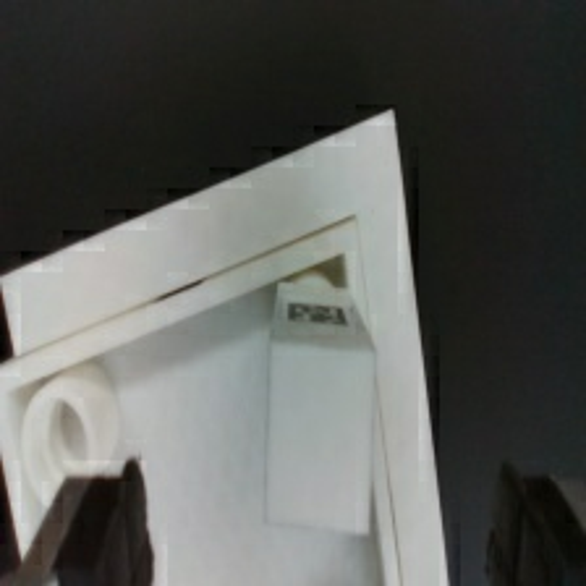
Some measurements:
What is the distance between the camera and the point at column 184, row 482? That's 21.2 centimetres.
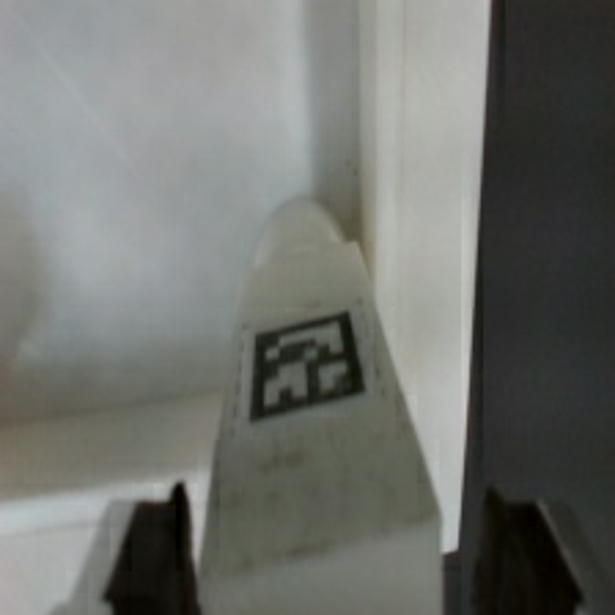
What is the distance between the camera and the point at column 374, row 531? That's 5.6 centimetres.
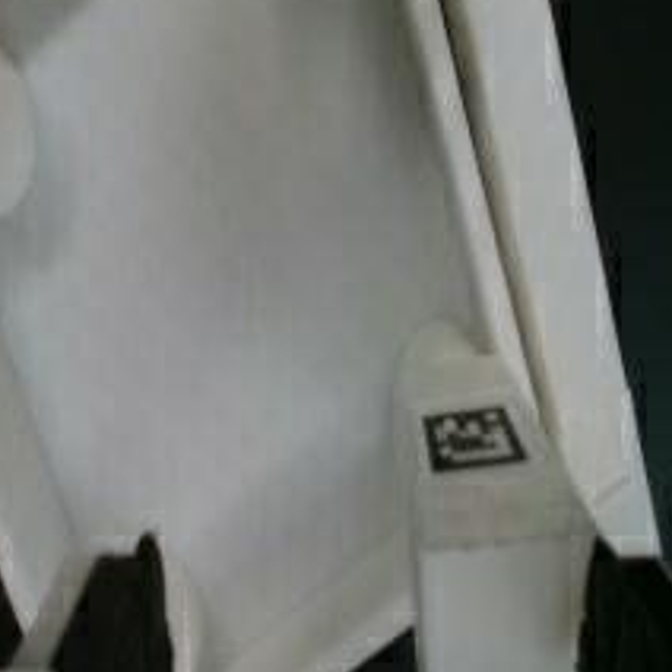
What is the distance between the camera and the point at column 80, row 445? That's 18.8 centimetres.
